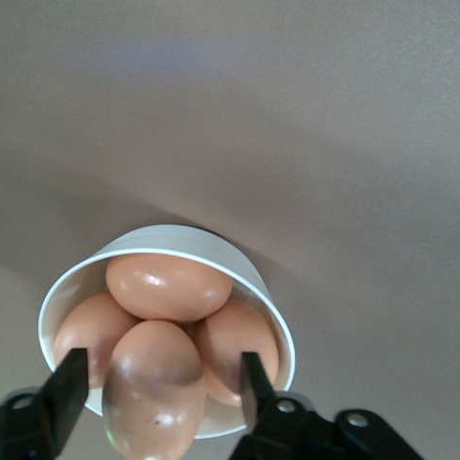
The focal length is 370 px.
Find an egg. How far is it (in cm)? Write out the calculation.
Position in the image: (154, 393)
Endpoints: (103, 390), (205, 390)
Apparent size = 205 − 103 = 102 px
True size ≈ 4.1 cm
Depth = focal length × true size ÷ apparent size = 370 × 4.1 ÷ 102 = 14.9 cm
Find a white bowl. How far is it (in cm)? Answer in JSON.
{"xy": [259, 288], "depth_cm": 15.0}
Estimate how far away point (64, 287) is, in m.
0.17
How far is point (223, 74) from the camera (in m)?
0.15
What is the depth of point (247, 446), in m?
0.09
